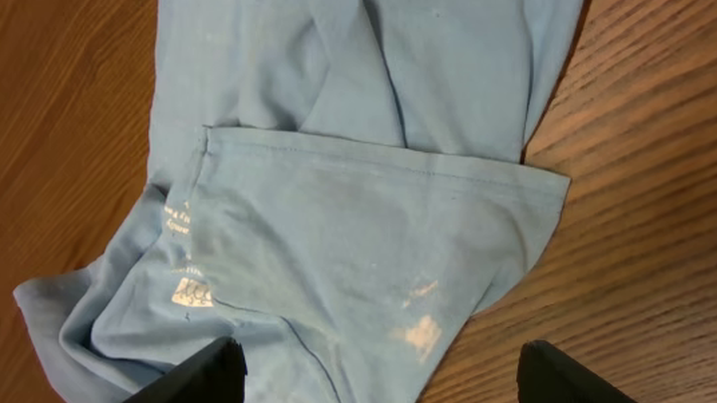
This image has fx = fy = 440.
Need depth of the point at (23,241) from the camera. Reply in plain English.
Relative to the camera, the point at (23,241) sits at a depth of 40.6 centimeters.

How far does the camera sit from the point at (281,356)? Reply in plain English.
The z-distance from the camera to the point at (281,356) is 27.8 centimeters.

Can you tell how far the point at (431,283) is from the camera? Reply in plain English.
Seen from the camera, the point at (431,283) lies at a depth of 22.2 centimeters.

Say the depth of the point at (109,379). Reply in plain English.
Seen from the camera, the point at (109,379) lies at a depth of 31.8 centimeters.

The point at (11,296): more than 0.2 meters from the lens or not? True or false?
True

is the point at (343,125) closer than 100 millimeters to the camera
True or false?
False

